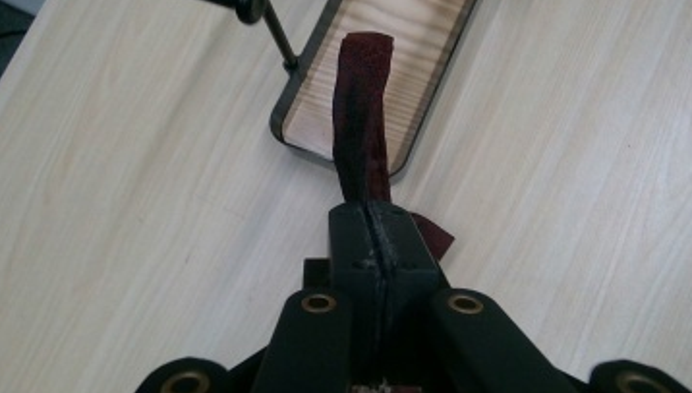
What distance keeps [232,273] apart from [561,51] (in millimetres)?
279

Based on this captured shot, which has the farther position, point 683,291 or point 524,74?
point 524,74

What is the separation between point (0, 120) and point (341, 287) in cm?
42.7

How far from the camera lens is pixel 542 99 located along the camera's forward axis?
0.963 feet

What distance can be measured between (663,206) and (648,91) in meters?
0.076

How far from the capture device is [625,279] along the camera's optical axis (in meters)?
0.262

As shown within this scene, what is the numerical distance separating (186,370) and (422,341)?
0.144 ft

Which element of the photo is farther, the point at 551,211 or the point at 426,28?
the point at 426,28

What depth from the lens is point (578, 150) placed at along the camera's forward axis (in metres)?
0.282

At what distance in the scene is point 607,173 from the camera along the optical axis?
0.907 ft

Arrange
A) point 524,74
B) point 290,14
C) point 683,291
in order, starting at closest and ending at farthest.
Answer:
point 683,291, point 524,74, point 290,14

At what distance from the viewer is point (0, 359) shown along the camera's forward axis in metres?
0.317

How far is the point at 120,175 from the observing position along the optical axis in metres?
0.332

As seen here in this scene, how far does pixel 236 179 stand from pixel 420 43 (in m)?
0.166

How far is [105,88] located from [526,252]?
0.355 metres

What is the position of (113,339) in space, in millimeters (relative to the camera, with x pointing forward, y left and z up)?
(304, 176, -108)

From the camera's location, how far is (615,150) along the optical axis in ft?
0.915

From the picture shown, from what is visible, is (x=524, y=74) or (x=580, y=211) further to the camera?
(x=524, y=74)

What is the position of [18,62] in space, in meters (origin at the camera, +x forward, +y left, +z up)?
(0.373, 0.301, 0.123)

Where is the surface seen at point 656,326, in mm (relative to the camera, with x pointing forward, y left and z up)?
(255, -185, -78)

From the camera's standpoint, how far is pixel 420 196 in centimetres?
29.1

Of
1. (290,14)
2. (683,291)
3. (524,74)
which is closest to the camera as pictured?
(683,291)

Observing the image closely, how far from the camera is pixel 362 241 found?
0.307 feet
